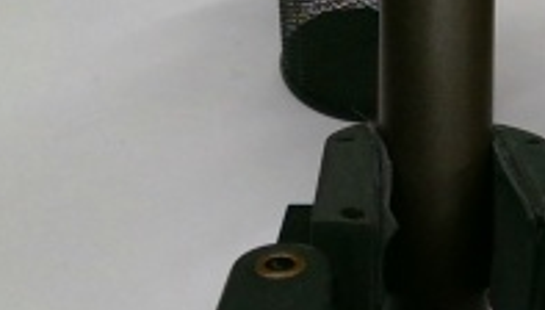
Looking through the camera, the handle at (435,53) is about 3.2 inches away.
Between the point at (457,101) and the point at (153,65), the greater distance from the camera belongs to the point at (153,65).
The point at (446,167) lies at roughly 3.2 inches from the camera.
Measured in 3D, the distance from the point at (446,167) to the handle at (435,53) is 0.6 inches.
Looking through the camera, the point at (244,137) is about 10.6 inches away.
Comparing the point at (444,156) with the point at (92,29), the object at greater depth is the point at (92,29).
